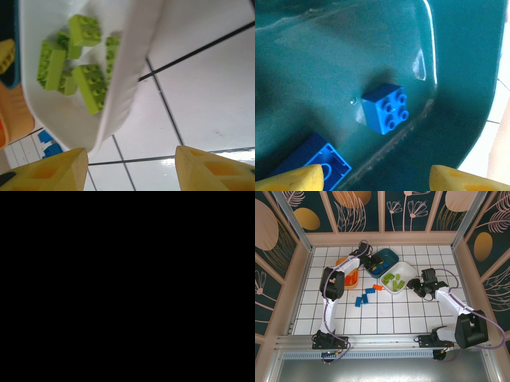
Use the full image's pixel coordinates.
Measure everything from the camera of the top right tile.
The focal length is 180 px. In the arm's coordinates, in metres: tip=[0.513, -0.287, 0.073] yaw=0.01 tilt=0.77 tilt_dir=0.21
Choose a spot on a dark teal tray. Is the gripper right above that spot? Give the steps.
Dark teal tray: at (320, 63)
Going straight down, the gripper lands at: (322, 136)
Error right in the picture ≈ 0.004 m
Error up in the picture ≈ 0.054 m
Picture right, in the arm's axes = (cos(yaw), sin(yaw)) = (cos(0.01), sin(0.01)) = (1.000, 0.010)
Picture up, in the arm's axes = (-sin(yaw), cos(yaw)) = (-0.010, 1.000)
Move = error right × picture right + error up × picture up = 0.004 × (1.000, 0.010) + 0.054 × (-0.010, 1.000) = (0.003, 0.054) m
Target = tip + move = (0.513, -0.287) + (0.003, 0.054) = (0.516, -0.233) m
Distance to move = √(0.003² + 0.054²) = 0.054 m
Lined up (within 0.02 m)? 0.054 ≥ 0.02, so no
